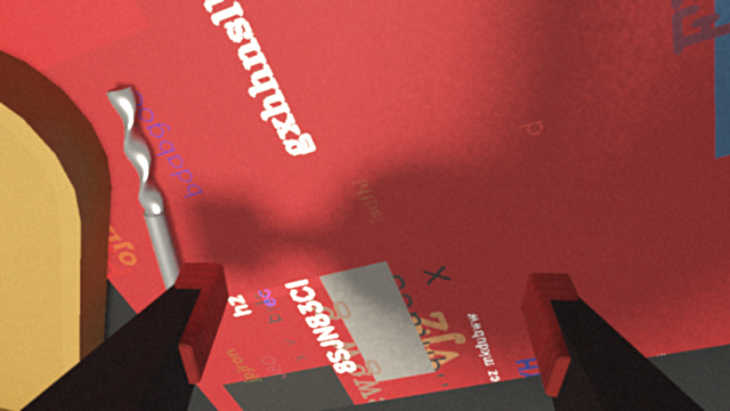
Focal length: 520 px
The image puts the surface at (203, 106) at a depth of 12.9 centimeters.
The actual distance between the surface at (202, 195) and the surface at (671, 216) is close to 12.7 centimeters.
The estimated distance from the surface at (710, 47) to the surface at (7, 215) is 18.6 centimeters.
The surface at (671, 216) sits 13.7 centimeters from the camera.
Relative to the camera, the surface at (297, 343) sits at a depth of 17.6 centimeters.
